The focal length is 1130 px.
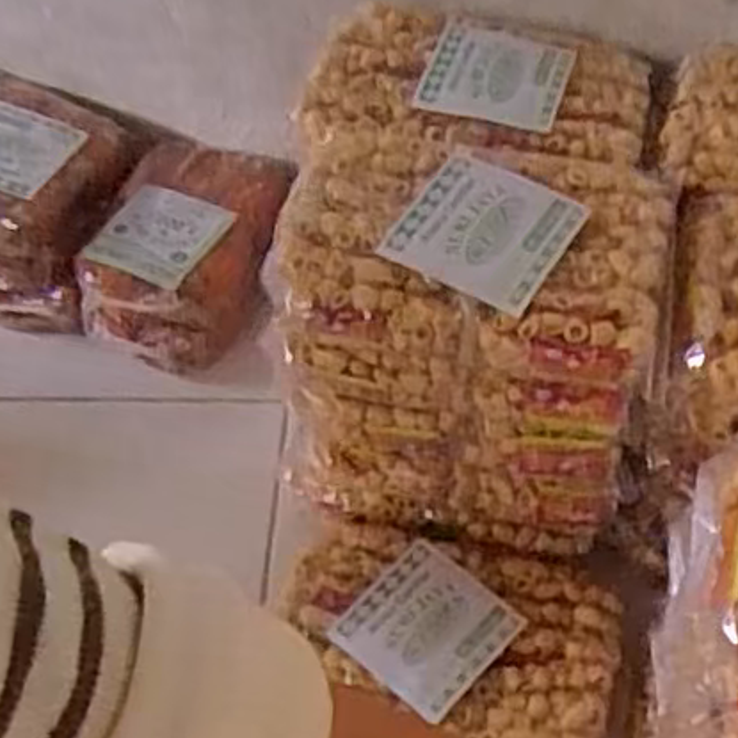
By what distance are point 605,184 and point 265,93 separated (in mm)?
377

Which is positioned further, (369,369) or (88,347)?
(88,347)

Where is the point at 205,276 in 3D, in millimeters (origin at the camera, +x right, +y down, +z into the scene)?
(-139, -79, 973)

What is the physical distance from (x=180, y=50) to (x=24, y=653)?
808 millimetres

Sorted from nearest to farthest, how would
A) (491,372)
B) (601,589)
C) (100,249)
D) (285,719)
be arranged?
(285,719), (491,372), (601,589), (100,249)

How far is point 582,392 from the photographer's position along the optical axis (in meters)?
0.693

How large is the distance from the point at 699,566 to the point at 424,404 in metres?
0.228

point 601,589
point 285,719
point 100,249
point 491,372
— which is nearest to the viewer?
point 285,719

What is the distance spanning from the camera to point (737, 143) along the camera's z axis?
30.24 inches

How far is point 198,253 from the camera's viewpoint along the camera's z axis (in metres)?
0.984

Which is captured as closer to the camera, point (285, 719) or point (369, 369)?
point (285, 719)

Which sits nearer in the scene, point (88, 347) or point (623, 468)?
point (623, 468)

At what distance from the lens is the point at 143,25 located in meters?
0.975

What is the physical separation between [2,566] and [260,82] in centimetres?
77.5

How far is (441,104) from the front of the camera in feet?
2.664

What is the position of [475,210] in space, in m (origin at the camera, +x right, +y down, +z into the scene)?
(0.068, -0.100, 0.708)

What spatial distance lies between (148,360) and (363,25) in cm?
35.5

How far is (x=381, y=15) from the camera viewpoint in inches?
34.06

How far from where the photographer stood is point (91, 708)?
0.862ft

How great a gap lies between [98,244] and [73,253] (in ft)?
0.072

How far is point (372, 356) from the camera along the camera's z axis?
72.7cm

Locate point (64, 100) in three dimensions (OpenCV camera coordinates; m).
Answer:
(-0.282, -0.250, 1.061)

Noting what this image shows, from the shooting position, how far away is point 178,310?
0.968m
